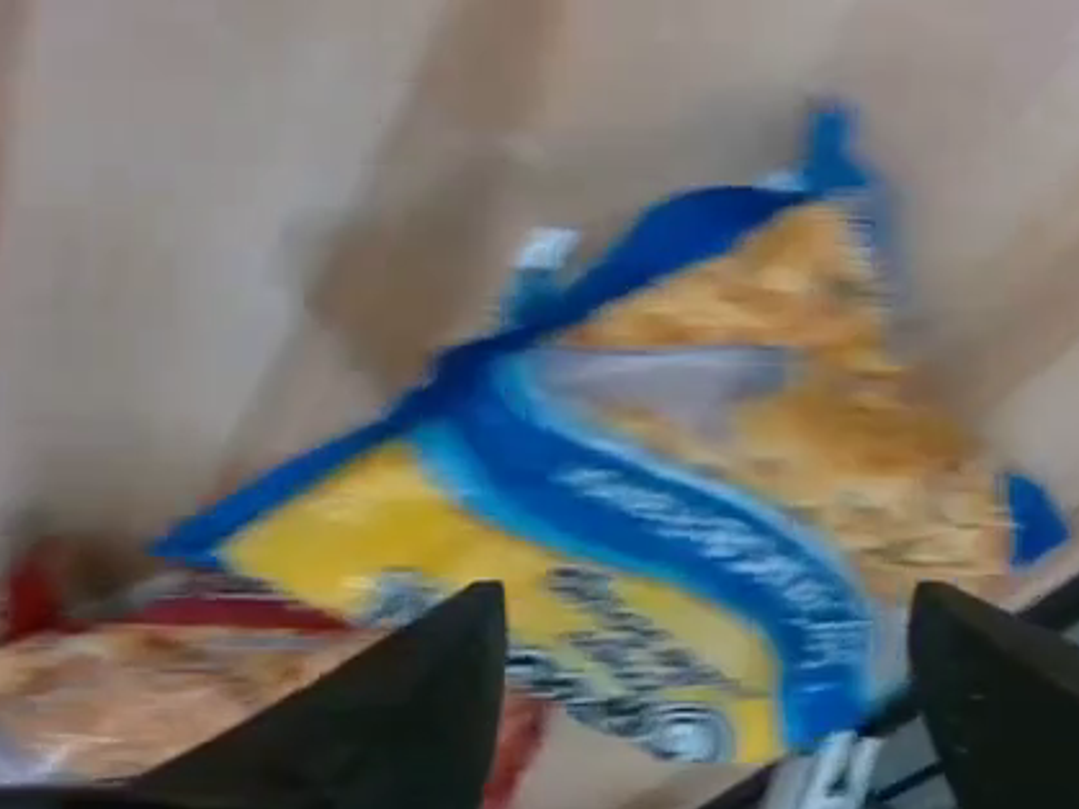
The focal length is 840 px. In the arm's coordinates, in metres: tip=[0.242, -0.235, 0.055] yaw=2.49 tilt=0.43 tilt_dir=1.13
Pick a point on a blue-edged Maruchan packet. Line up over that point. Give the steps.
Blue-edged Maruchan packet: at (675, 459)
Spot straight below the gripper: (688, 493)
Offset right in the picture ≈ -0.002 m
Offset up in the picture ≈ 0.006 m
Picture right, in the arm's axes = (cos(yaw), sin(yaw)) = (cos(2.49), sin(2.49)) = (-0.795, 0.606)
Picture up, in the arm's axes = (-sin(yaw), cos(yaw)) = (-0.606, -0.795)
Move = offset right * picture right + offset up * picture up = -0.002 * (-0.795, 0.606) + 0.006 * (-0.606, -0.795) = (-0.002, -0.006) m
Target = tip + move = (0.242, -0.235) + (-0.002, -0.006) = (0.240, -0.241) m
Distance to move = sqrt((-0.002)^2 + (-0.006)^2) = 0.006 m
Lined up before the move (within 0.02 m)? 0.006 < 0.02, so yes
